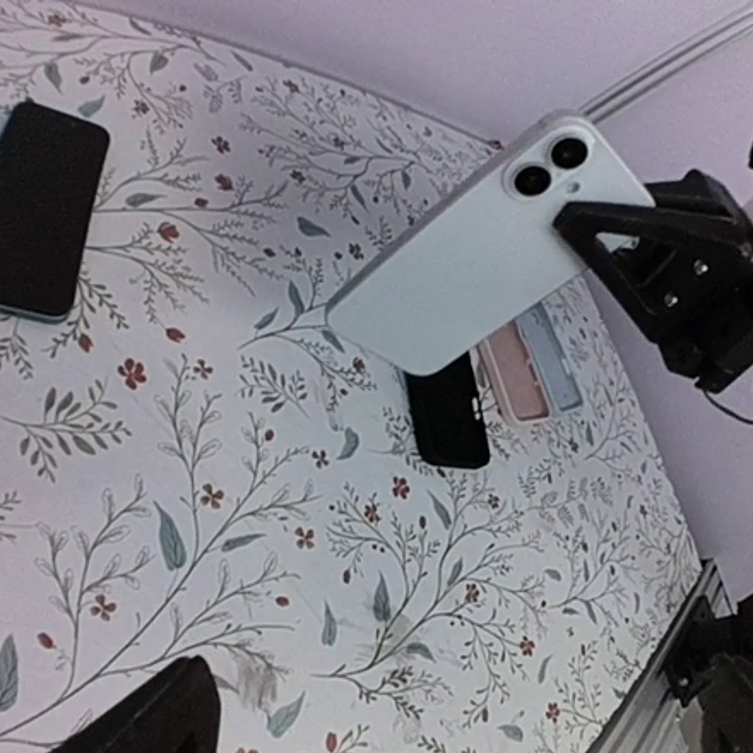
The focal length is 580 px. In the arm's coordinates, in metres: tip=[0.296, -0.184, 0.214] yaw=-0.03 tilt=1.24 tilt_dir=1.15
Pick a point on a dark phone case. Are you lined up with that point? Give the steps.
Dark phone case: at (449, 423)
Spot straight below the gripper: (116, 699)
Gap right in the image ≈ 0.200 m
Gap up in the image ≈ 0.242 m
Image right, in the arm's axes = (cos(yaw), sin(yaw)) = (cos(-0.03), sin(-0.03)) = (1.000, -0.030)
Image up, in the arm's axes = (-sin(yaw), cos(yaw)) = (0.030, 1.000)
Move = gap right × image right + gap up × image up = 0.200 × (1.000, -0.030) + 0.242 × (0.030, 1.000) = (0.207, 0.236) m
Target = tip + move = (0.296, -0.184) + (0.207, 0.236) = (0.503, 0.052) m
Distance to move = √(0.207² + 0.236²) = 0.314 m
Lined up (within 0.02 m)? 0.314 ≥ 0.02, so no
